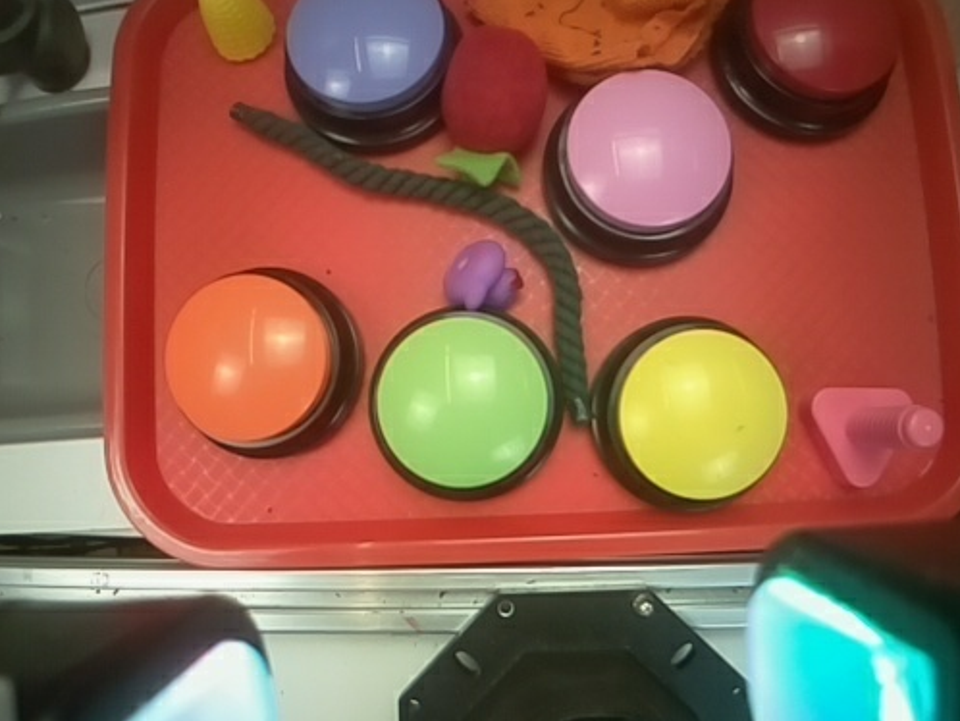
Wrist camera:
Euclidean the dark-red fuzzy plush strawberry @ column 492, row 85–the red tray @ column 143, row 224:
176mm
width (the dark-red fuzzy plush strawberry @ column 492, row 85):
43mm
